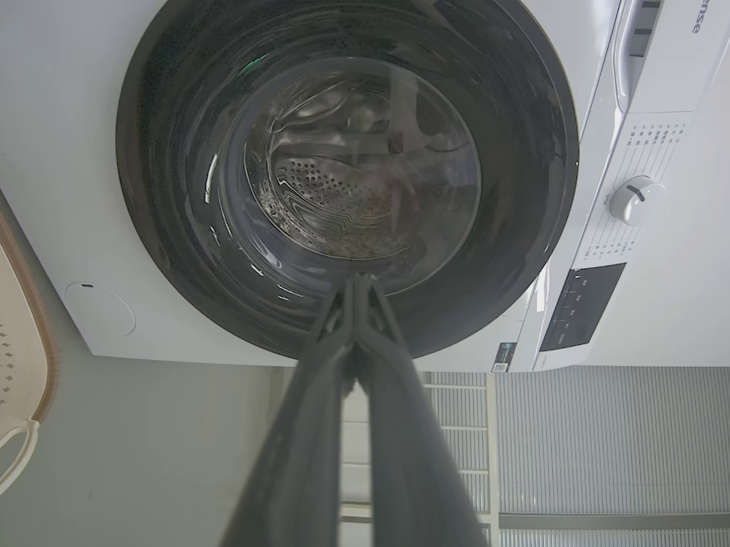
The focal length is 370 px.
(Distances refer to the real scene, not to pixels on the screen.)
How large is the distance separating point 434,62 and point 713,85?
313mm

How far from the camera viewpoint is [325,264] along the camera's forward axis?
1.838 ft

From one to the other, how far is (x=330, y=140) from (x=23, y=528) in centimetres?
72.9

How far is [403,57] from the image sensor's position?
357 millimetres

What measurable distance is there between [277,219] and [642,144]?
45.4 centimetres

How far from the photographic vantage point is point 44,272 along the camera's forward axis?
0.56m

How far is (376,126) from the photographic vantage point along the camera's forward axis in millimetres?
442

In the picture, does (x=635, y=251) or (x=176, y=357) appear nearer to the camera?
(x=635, y=251)

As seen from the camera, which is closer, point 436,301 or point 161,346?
point 436,301

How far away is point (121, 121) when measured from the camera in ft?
1.23

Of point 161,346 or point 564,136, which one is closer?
point 564,136

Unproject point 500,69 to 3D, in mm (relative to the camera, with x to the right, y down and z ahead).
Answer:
(126, -190, 340)

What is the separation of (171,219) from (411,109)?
0.31 metres

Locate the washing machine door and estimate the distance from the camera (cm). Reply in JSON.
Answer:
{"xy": [181, 189], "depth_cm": 42.3}

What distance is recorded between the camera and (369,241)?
535mm

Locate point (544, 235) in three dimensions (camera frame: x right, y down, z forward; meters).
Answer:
(0.202, -0.044, 0.422)

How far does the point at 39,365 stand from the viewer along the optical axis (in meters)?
0.41

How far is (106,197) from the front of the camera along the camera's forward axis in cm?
46.0
